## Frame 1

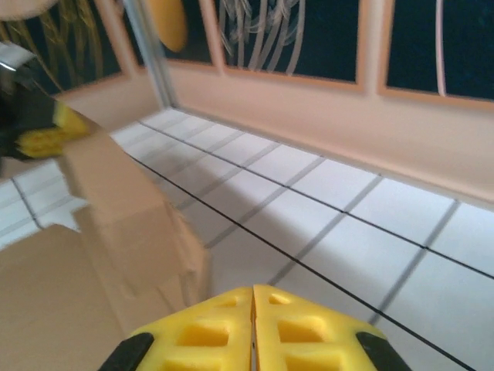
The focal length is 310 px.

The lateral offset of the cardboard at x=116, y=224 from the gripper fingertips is 8.4 centimeters left.
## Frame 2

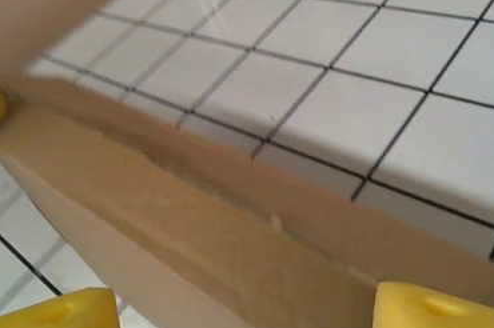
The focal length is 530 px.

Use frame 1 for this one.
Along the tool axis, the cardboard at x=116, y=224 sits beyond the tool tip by 9.1 centimeters.
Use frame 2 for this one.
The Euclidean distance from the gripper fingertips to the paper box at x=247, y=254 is 9.3 centimeters.
